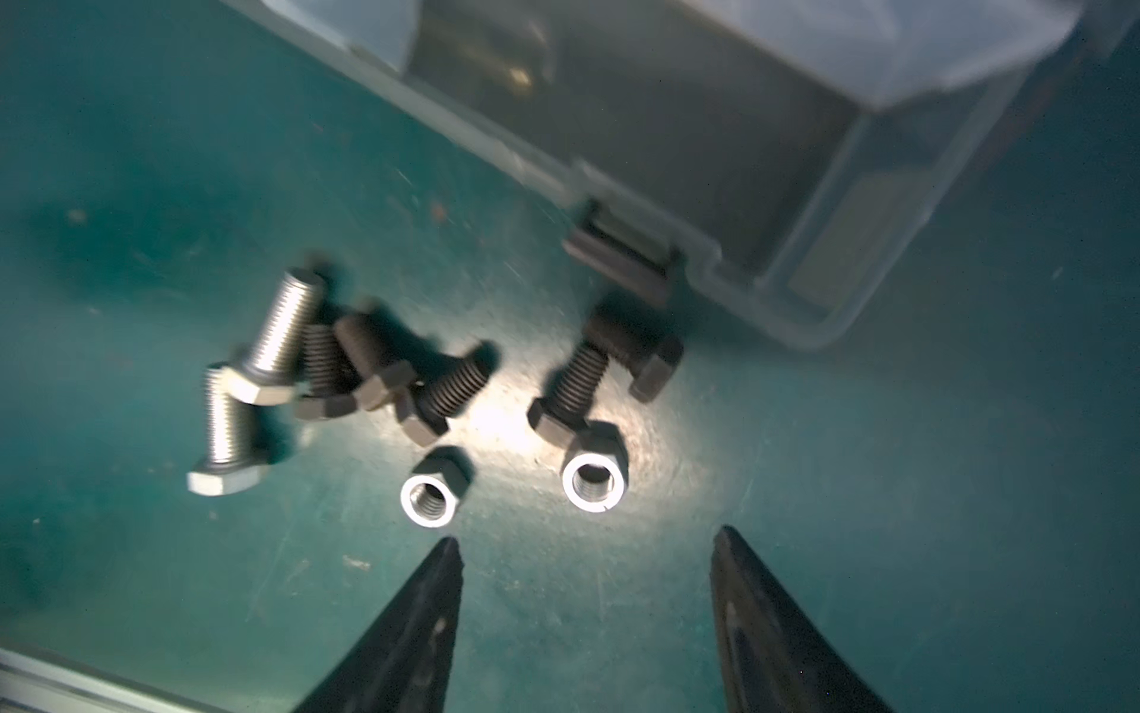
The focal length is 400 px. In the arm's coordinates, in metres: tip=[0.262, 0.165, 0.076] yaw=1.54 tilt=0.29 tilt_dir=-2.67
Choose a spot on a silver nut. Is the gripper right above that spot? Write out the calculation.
Silver nut: at (595, 471)
Going straight down, the gripper lands at: (590, 462)
Gap right in the picture ≈ 0.001 m
Gap up in the picture ≈ -0.009 m
Picture right, in the arm's axes = (cos(yaw), sin(yaw)) = (cos(1.54), sin(1.54)) = (0.031, 1.000)
Picture up, in the arm's axes = (-sin(yaw), cos(yaw)) = (-1.000, 0.031)
Move = gap right · picture right + gap up · picture up = 0.001 · (0.031, 1.000) + (-0.009) · (-1.000, 0.031) = (0.009, 0.001) m
New position = tip + move = (0.262, 0.165) + (0.009, 0.001) = (0.271, 0.166) m
Distance to move = √(0.009² + 0.001²) = 0.009 m
Lined up (within 0.02 m)? 0.009 < 0.02, so yes
